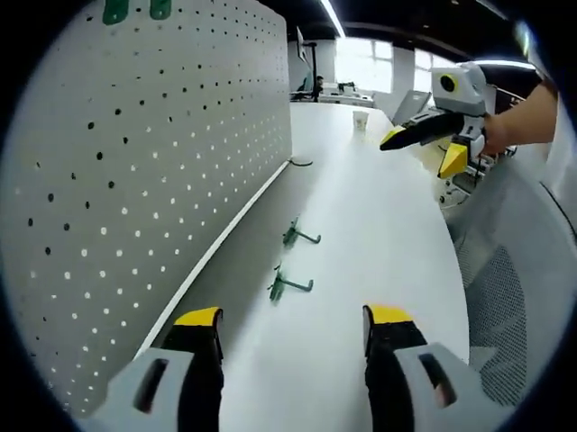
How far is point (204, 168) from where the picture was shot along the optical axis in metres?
0.20

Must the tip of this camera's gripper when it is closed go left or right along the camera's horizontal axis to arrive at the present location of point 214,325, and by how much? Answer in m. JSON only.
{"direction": "left", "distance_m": 0.037}

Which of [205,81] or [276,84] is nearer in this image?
[205,81]

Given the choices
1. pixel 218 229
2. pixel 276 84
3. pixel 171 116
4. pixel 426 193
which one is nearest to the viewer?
pixel 171 116

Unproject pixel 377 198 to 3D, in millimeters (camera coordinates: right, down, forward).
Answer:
(160, -41, 329)

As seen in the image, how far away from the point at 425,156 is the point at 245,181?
3375 millimetres

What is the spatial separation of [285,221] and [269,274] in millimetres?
97

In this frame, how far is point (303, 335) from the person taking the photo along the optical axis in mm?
161

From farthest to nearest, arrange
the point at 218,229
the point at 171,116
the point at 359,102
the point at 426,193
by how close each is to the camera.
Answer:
the point at 359,102
the point at 426,193
the point at 218,229
the point at 171,116

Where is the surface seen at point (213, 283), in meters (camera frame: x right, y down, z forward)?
(-0.095, 0.076, 0.209)

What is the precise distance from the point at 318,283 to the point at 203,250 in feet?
0.49

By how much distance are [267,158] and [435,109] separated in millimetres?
310

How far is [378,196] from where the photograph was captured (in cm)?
33.2

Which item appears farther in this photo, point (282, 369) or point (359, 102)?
point (359, 102)

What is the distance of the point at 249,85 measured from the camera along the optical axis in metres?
0.23

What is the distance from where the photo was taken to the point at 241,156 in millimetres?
264

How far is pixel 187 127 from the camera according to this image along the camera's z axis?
157 mm

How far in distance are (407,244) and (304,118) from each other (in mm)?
910

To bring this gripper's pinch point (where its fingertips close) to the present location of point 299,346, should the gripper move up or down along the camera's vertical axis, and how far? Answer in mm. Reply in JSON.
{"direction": "down", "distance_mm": 69}

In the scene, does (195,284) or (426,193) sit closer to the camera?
(195,284)

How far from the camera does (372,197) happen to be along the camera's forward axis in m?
0.33

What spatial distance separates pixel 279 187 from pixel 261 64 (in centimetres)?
23.7

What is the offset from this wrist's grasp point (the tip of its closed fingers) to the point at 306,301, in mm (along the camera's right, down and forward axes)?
(19, 36, 65)

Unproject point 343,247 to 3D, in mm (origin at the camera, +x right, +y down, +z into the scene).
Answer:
(70, 35, 246)

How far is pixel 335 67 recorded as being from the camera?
12.569 feet

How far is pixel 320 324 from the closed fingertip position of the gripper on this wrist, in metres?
0.08

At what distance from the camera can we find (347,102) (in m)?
3.00
